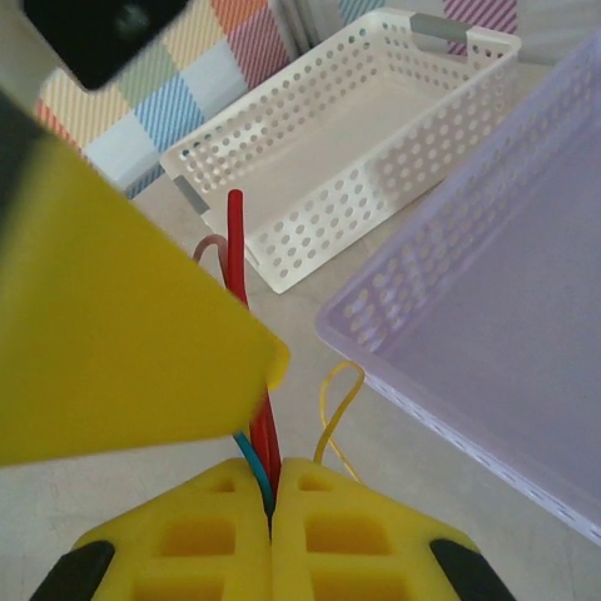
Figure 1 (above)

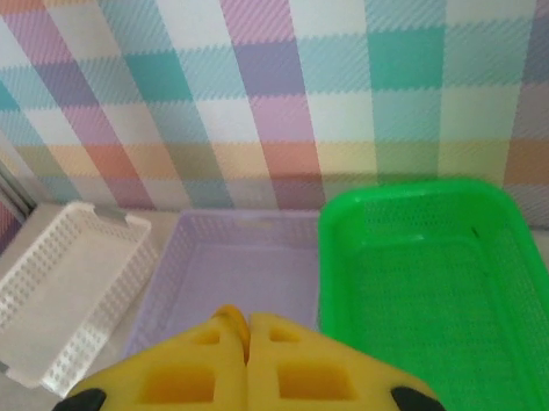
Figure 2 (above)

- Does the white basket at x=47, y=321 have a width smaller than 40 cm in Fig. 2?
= yes
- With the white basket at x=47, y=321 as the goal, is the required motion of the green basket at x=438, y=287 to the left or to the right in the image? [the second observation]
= left
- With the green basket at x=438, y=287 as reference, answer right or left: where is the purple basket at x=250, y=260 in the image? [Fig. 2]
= left
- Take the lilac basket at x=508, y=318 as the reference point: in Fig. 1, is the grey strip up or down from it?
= up
